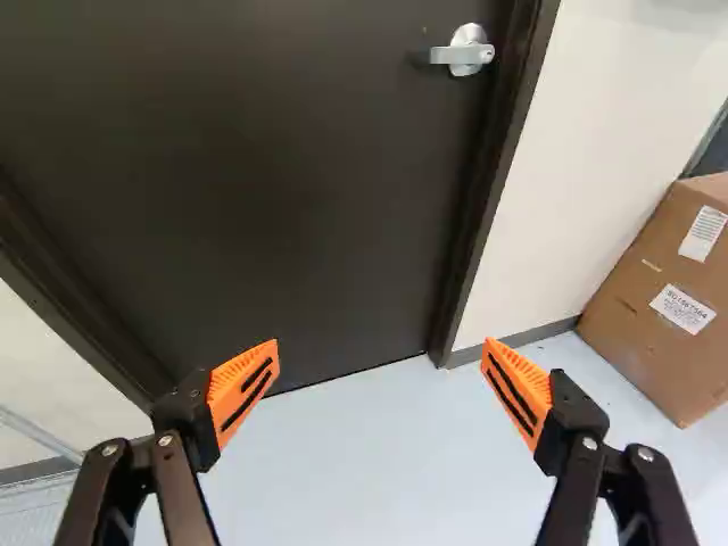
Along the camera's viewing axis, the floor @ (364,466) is 0.82 m out.
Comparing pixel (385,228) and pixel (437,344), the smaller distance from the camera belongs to pixel (385,228).
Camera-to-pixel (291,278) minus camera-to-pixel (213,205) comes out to 0.16 m.
